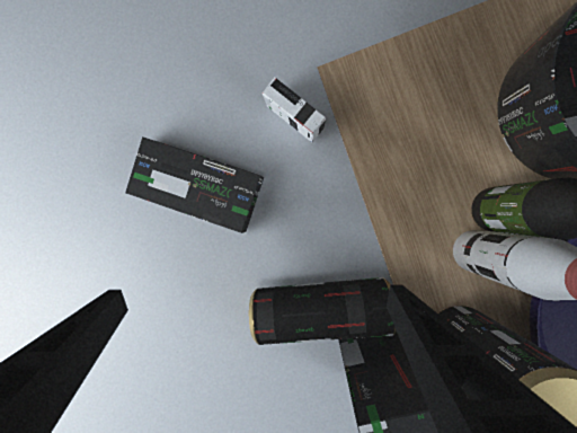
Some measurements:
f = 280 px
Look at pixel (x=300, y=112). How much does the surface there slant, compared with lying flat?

1°

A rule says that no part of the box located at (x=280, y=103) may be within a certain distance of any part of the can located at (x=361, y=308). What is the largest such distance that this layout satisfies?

5.6 inches

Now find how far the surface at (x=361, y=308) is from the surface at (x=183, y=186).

8.2 inches

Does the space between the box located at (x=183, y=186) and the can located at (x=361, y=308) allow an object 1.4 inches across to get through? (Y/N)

Y

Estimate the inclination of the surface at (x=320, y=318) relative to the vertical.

85°

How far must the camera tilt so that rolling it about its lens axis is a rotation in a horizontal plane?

5°

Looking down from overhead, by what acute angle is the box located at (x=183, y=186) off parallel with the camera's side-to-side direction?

18°

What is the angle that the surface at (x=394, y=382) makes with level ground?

90°

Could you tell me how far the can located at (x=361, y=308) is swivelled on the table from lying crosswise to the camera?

6°

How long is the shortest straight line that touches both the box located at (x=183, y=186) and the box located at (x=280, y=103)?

2.4 inches

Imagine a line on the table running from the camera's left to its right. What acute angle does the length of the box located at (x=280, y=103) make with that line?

39°

